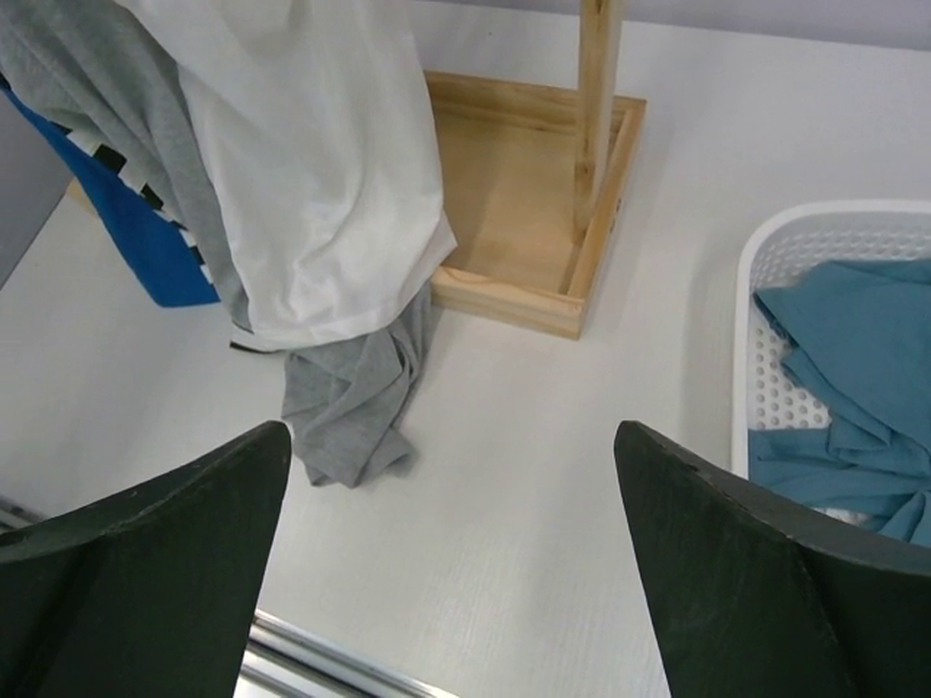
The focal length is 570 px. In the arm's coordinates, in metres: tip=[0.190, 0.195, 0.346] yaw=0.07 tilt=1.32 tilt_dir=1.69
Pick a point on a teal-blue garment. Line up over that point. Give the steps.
Teal-blue garment: at (854, 320)
Spot straight below the gripper: (527, 557)
Error right in the picture ≈ 0.268 m
Error up in the picture ≈ 0.169 m
Picture right, in the arm's axes = (cos(yaw), sin(yaw)) = (cos(0.07), sin(0.07)) = (0.998, 0.070)
Picture up, in the arm's axes = (-sin(yaw), cos(yaw)) = (-0.070, 0.998)
Move = error right * picture right + error up * picture up = 0.268 * (0.998, 0.070) + 0.169 * (-0.070, 0.998) = (0.256, 0.187) m
Goal = tip + move = (0.190, 0.195) + (0.256, 0.187) = (0.446, 0.382) m
Length of the move = sqrt(0.256^2 + 0.187^2) = 0.317 m
Lined up before the move (within 0.02 m)? 0.317 >= 0.02, so no
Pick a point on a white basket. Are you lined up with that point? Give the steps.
White basket: at (806, 236)
Spot straight below the gripper: (527, 557)
Error right in the picture ≈ 0.236 m
Error up in the picture ≈ 0.230 m
Picture right, in the arm's axes = (cos(yaw), sin(yaw)) = (cos(0.07), sin(0.07)) = (0.998, 0.070)
Picture up, in the arm's axes = (-sin(yaw), cos(yaw)) = (-0.070, 0.998)
Move = error right * picture right + error up * picture up = 0.236 * (0.998, 0.070) + 0.230 * (-0.070, 0.998) = (0.219, 0.246) m
Goal = tip + move = (0.190, 0.195) + (0.219, 0.246) = (0.409, 0.441) m
Length of the move = sqrt(0.219^2 + 0.246^2) = 0.329 m
Lined up (within 0.02 m)? 0.329 >= 0.02, so no
